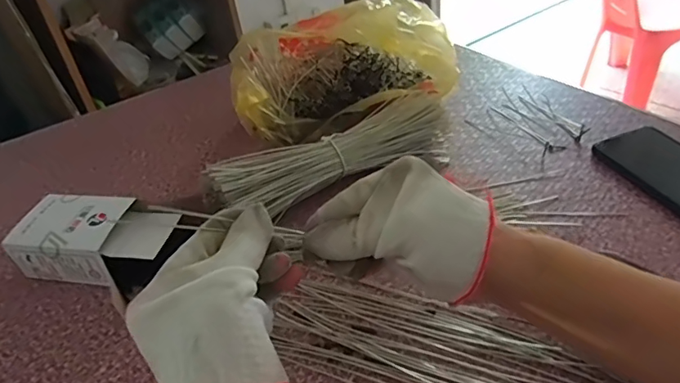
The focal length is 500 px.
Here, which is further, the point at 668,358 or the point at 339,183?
the point at 339,183

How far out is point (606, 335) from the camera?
290 mm

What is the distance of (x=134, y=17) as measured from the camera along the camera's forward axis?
1.390 meters

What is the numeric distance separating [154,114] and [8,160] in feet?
0.645

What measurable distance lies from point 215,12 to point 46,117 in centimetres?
50.8

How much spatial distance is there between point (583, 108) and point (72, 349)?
596 millimetres

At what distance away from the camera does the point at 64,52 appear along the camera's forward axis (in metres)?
1.060

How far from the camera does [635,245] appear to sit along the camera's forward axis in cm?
43.3

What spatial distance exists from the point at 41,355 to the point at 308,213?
26.2 cm

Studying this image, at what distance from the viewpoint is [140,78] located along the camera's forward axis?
1.241 metres

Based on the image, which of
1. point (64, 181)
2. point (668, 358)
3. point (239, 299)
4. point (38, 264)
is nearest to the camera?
point (239, 299)

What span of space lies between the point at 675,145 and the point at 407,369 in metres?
0.377

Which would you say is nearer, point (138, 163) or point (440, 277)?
point (440, 277)

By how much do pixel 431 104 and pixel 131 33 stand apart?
116.0 cm

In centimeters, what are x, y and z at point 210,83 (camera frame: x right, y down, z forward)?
(-19.7, -16.4, 75.8)

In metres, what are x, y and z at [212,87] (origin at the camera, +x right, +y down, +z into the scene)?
(-0.192, -0.155, 0.747)

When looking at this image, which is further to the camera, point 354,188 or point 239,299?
point 354,188

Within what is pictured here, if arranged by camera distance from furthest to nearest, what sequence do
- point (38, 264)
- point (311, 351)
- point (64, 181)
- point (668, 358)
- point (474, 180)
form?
point (64, 181), point (474, 180), point (38, 264), point (311, 351), point (668, 358)

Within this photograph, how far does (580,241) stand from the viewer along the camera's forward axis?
443 millimetres

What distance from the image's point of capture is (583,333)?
0.966ft

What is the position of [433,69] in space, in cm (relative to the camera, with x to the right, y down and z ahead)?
(10.1, -13.2, 53.7)

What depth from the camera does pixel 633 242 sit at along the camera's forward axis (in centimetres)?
43.5

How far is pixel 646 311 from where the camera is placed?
0.283m
